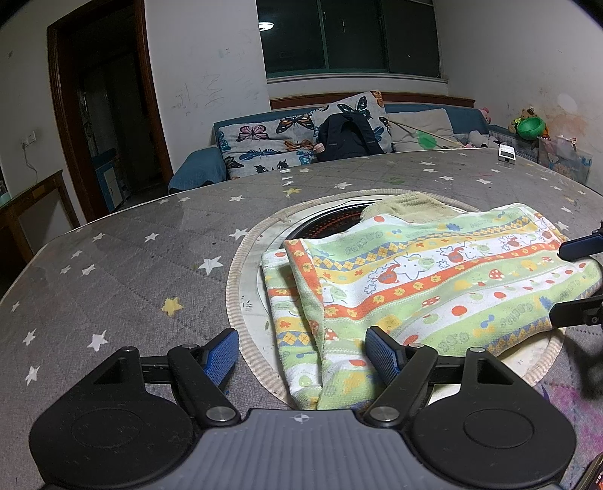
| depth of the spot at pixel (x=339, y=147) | 1.40 m |
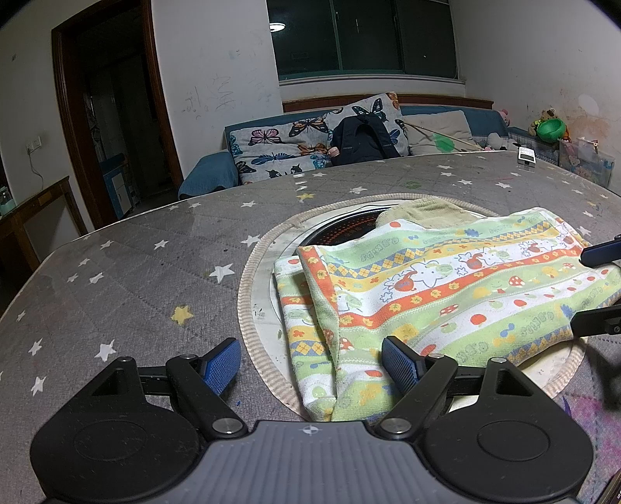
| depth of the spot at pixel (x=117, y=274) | 0.29 m |
